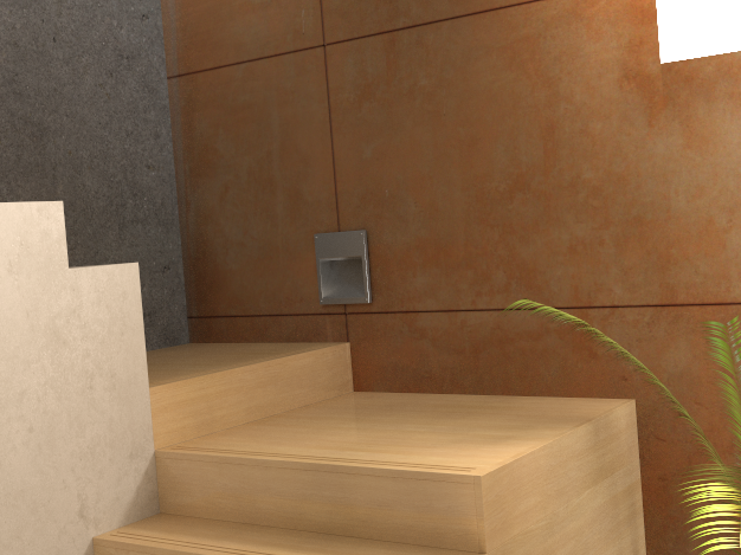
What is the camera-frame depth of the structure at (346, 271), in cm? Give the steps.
Opposite edges: (344, 231), (343, 304)
Real size parallel to the image plane ≈ 26.6 cm
Size in pixels = √((344 - 343)² + (304 - 231)²) = 73 px
Focal length ≈ 1050 px
Distance = focal length × real size / size in pixels = 1050 × 26.6 / 73 = 382.6 cm
